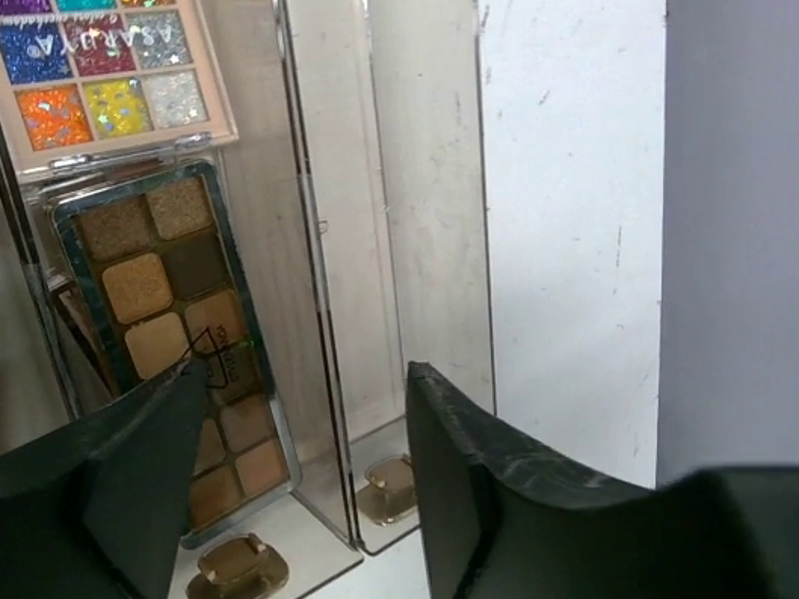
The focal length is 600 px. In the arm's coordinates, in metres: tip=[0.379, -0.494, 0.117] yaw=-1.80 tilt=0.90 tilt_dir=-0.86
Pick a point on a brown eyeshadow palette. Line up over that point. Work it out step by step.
Brown eyeshadow palette: at (148, 246)
Spot straight below the gripper: (197, 325)
Error right in the picture ≈ -0.015 m
Error up in the picture ≈ 0.028 m
Picture right, in the arm's axes = (cos(yaw), sin(yaw)) = (cos(-1.80), sin(-1.80)) = (-0.227, -0.974)
Picture up, in the arm's axes = (-sin(yaw), cos(yaw)) = (0.974, -0.227)
Move = error right * picture right + error up * picture up = -0.015 * (-0.227, -0.974) + 0.028 * (0.974, -0.227) = (0.031, 0.008) m
New position = tip + move = (0.379, -0.494) + (0.031, 0.008) = (0.410, -0.486) m
Distance to move = sqrt(0.031^2 + 0.008^2) = 0.032 m
Lined up to begin with (within 0.02 m)? 0.032 >= 0.02, so no
